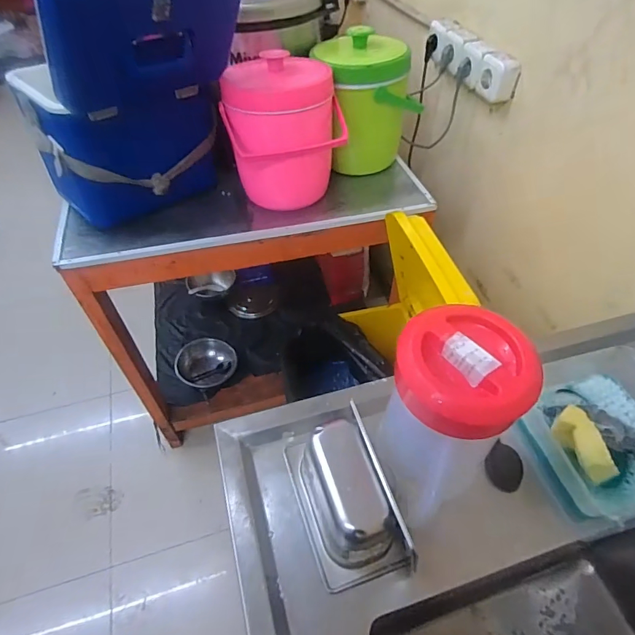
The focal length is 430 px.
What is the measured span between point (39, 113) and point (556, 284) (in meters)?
1.050

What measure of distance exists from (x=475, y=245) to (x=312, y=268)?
1.999 ft

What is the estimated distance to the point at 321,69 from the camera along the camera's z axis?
2.723ft

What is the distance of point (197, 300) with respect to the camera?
1625mm

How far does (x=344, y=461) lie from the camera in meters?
0.479

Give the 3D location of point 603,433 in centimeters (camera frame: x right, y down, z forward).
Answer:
(34.0, 13.8, 51.0)

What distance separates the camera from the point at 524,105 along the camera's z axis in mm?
912

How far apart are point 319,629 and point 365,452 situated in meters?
0.192

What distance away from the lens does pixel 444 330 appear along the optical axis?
0.405m

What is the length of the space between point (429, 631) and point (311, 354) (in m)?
0.643

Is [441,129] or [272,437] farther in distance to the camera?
[441,129]

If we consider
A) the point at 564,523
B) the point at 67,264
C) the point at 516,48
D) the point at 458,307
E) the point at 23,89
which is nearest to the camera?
the point at 458,307

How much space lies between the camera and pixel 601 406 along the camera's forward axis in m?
0.592

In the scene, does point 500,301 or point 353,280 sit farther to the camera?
point 353,280

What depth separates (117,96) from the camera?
74.0 centimetres

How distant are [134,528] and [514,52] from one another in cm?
165.1

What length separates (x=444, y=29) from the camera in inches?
40.99

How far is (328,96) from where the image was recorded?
0.853 m

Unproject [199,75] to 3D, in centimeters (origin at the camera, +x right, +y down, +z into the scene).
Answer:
(-22.0, -45.0, 79.6)

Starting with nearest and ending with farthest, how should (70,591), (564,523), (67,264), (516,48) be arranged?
(564,523) < (67,264) < (516,48) < (70,591)

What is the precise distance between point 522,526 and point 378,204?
789 mm

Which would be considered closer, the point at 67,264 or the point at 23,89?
the point at 23,89

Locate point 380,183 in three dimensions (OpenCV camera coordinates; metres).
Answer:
(0.159, -0.339, 1.081)
